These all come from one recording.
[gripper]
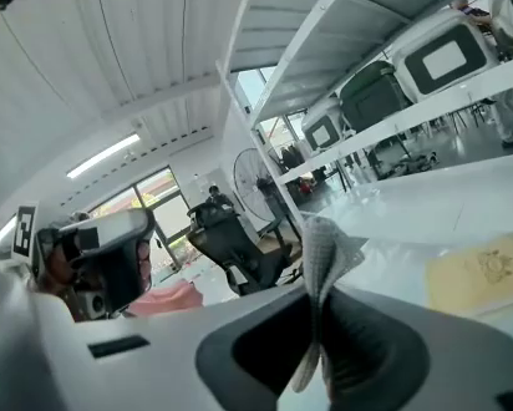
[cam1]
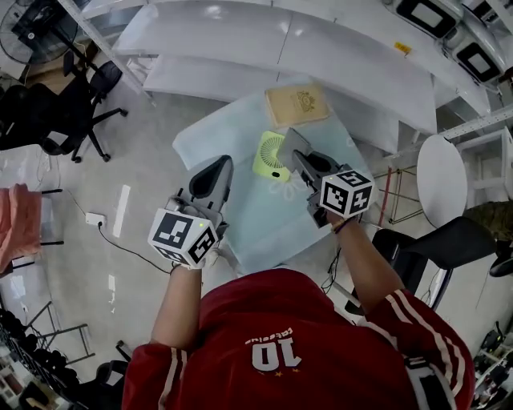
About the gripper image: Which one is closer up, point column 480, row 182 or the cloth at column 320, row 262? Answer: The cloth at column 320, row 262
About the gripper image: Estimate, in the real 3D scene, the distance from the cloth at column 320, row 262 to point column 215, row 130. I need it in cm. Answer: Roughly 472.5 cm
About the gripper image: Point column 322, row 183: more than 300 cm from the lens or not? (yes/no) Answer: Yes
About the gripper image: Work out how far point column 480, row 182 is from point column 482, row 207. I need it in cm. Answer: Roughly 20.4 cm
